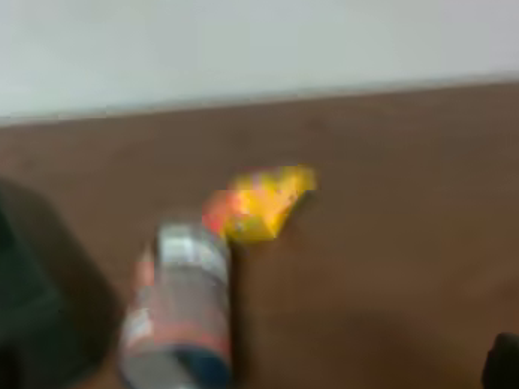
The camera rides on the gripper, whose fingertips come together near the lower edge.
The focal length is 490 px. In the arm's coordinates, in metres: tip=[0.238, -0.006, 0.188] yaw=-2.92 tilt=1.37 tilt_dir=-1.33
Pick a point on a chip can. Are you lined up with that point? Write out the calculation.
Chip can: pixel (175, 332)
Going straight down, the gripper lands: below the picture
Offset right in the picture ≈ -0.051 m
Offset up in the picture ≈ 0.112 m
Picture right, in the arm's axes = (cos(yaw), sin(yaw)) = (cos(-2.92), sin(-2.92)) = (-0.976, -0.220)
Picture up, in the arm's axes = (-sin(yaw), cos(yaw)) = (0.220, -0.976)
Move = offset right × picture right + offset up × picture up = -0.051 × (-0.976, -0.220) + 0.112 × (0.220, -0.976) = (0.074, -0.098) m
New position = tip + move = (0.238, -0.006) + (0.074, -0.098) = (0.312, -0.104) m
Distance to move = √(0.074² + (-0.098)²) = 0.123 m
Lined up (within 0.02 m)? 0.123 ≥ 0.02, so no
